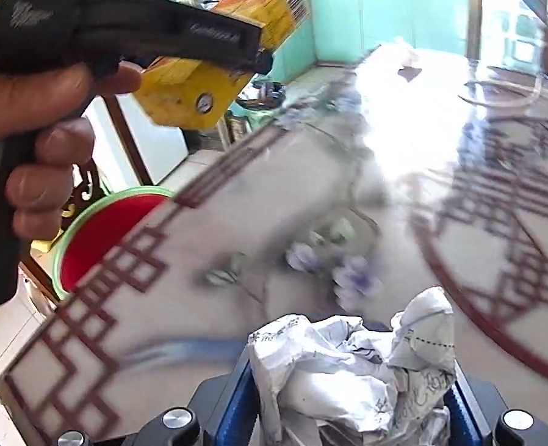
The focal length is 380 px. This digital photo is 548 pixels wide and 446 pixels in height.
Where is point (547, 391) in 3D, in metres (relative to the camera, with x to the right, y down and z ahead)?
(0.174, 0.109, 0.178)

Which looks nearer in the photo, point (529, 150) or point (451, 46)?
point (529, 150)

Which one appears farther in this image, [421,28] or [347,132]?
[421,28]

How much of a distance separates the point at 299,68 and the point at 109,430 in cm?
292.5

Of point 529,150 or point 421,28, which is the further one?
point 421,28

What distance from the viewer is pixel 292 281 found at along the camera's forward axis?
0.981 ft

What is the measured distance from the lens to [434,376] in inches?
3.28

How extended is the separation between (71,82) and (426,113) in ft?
1.53

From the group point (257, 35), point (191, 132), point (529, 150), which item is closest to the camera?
point (257, 35)

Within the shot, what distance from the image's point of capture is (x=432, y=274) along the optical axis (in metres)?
0.27

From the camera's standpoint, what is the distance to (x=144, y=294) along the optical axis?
32.4 cm

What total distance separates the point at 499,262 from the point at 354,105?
34.0 centimetres

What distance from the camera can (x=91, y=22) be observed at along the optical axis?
115mm

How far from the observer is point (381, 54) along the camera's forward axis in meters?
0.71

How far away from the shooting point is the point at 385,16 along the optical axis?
2.39 meters

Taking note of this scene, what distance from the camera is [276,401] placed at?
3.62 inches

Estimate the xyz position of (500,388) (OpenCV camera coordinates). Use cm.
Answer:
(14.2, 10.6, 19.1)

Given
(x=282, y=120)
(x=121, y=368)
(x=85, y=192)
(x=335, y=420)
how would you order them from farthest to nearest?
(x=85, y=192) > (x=282, y=120) > (x=121, y=368) > (x=335, y=420)

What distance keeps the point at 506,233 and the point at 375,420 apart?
28.1 centimetres

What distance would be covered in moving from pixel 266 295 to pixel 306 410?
0.677 feet

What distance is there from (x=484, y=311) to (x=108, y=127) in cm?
176.4

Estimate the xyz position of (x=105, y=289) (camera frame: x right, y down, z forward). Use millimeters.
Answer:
(-168, 60, 340)

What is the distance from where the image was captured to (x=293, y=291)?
292 mm
